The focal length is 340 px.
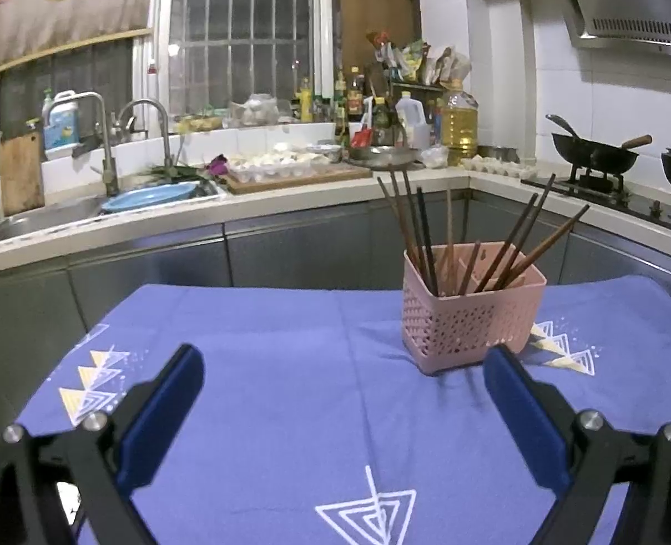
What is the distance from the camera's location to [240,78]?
1251mm

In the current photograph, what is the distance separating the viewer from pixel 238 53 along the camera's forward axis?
120.4cm

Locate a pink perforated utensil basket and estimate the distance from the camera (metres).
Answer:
(469, 318), 0.345 metres

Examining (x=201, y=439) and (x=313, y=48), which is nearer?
(x=201, y=439)

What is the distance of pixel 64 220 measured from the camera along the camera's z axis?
2.165 feet

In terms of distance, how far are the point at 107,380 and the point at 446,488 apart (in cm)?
38.7

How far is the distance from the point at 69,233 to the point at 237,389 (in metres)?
0.532

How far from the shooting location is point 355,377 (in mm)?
369

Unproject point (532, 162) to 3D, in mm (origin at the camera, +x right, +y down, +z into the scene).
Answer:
(831, -458, 1218)

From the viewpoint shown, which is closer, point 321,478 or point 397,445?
point 321,478

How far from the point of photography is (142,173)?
3.257 ft

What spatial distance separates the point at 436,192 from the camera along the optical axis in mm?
960

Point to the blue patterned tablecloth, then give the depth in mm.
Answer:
[282, 379], 367 mm

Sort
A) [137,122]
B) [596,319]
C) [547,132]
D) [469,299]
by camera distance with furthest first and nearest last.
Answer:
1. [547,132]
2. [137,122]
3. [596,319]
4. [469,299]

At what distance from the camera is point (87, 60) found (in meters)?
0.817

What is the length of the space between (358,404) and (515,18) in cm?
152.2

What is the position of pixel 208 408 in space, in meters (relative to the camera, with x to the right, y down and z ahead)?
(-0.133, 0.143, 0.321)

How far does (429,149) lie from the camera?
115.2 centimetres

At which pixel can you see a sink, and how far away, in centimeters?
[59, 216], 69.9 centimeters

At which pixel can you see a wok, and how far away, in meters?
(595, 156), 0.712 meters

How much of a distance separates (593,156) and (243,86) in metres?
1.331
